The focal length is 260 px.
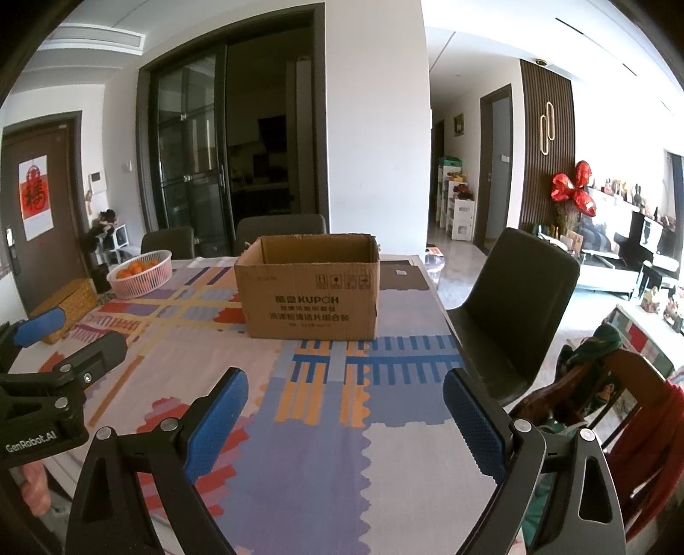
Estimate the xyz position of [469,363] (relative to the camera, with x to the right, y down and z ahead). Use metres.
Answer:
(0.202, 0.113, 0.387)

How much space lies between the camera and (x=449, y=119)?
3.632 m

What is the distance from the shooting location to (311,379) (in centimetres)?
37.4

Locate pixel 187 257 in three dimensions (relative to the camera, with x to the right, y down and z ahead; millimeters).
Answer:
(-642, -147, 920)

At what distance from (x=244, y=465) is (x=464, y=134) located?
4.409m

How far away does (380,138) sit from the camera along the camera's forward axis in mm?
1280

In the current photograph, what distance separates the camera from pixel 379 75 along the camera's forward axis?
3.567ft

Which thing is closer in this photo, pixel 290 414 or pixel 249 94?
pixel 290 414

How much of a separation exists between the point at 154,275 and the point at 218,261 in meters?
0.243

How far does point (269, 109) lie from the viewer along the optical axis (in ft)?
4.664

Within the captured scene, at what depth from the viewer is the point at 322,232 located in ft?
3.072

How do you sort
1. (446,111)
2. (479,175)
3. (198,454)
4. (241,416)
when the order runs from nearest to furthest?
(198,454)
(241,416)
(479,175)
(446,111)

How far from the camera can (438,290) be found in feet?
7.107

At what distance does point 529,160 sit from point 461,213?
152.1 cm

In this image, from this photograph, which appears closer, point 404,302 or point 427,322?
point 427,322

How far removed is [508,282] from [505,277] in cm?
1.8

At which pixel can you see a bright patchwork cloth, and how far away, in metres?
(325, 448), 0.271 metres

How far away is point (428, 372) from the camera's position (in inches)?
14.86
